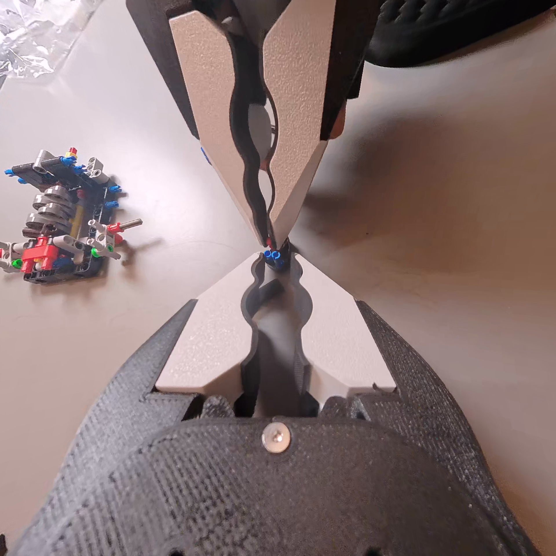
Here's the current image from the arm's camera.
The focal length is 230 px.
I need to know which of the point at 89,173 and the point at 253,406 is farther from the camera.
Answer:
the point at 89,173
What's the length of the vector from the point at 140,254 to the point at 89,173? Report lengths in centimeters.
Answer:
8.7 cm
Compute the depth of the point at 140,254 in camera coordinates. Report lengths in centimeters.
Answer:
17.9 cm
